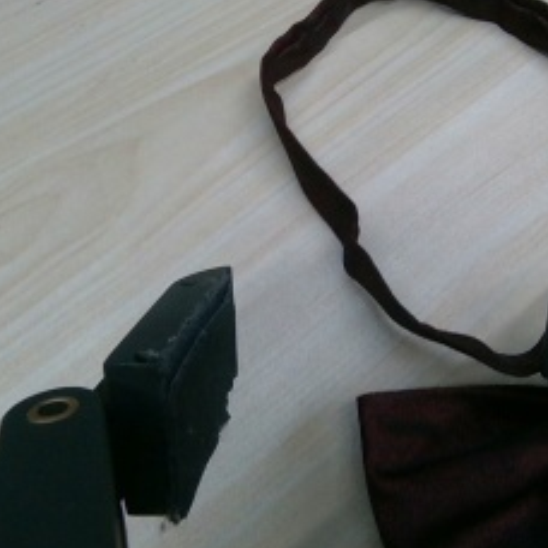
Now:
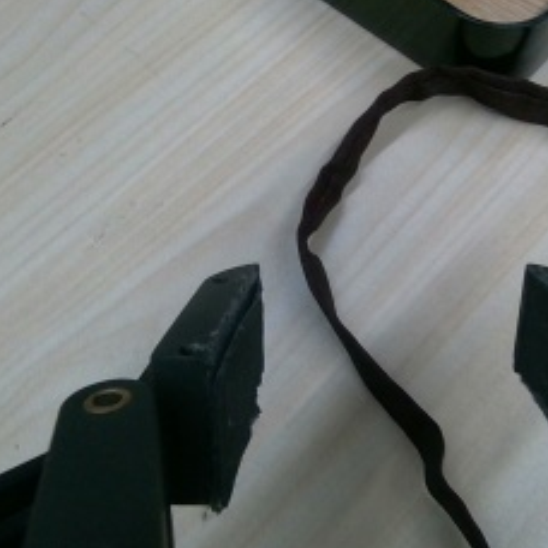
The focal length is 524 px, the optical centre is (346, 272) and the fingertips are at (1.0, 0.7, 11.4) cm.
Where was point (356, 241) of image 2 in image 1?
[319, 93]
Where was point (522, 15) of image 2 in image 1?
out of view
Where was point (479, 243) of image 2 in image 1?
[425, 99]
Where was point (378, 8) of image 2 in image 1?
out of view
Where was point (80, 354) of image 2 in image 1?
[67, 163]
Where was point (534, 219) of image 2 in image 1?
[476, 85]
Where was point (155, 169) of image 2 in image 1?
[158, 38]
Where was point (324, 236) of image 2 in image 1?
[290, 86]
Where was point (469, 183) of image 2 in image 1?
[423, 58]
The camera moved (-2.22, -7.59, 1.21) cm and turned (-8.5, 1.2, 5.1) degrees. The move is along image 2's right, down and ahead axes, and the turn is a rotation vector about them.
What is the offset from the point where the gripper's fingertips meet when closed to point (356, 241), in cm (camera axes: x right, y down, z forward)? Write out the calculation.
In image 1: (319, 93)
Lens distortion: small
With the camera's turn undone = (319, 93) rotated by (8.5, -1.2, -5.1) degrees = (285, 4)
Disparity in y = 4 - 241 = -237 px
Pixels from centre = 4 - 272 = -268 px
Depth = (focal length · move down - pixels from centre · move ahead) / disparity = (524 · (-7.59) - (-268) · 1.21) / (-237) = (-3977.16 - (-324.28)) / (-237) = -3652.88 / (-237) = 15.4 cm
Right of the camera = (x - centre x) · depth / focal length = (356 - 346) · 15.4 / 524 = 0.3 cm
Down from the camera = (y - centre y) · depth / focal length = (241 - 272) · 15.4 / 524 = -0.9 cm
Offset = (right, down, depth) - fingertips = (0.3, -0.9, 15.4) - (1.0, 0.7, 11.4) = (-0.7, -1.6, 4.0) cm
Between the fingers? no
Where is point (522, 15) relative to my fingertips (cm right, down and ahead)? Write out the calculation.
In image 1: out of view, so can't triangulate
Estimated depth ≈ 16.4 cm
Right of the camera = (x - centre x) · depth / focal length = (522 - 346) · 16.4 / 524 = 5.5 cm
Down from the camera = (y - centre y) · depth / focal length = (15 - 272) · 16.4 / 524 = -8.0 cm
Offset = (right, down, depth) - fingertips = (5.5, -8.0, 16.4) - (1.0, 0.7, 11.4) = (4.5, -8.7, 5.0) cm
Between the fingers? no
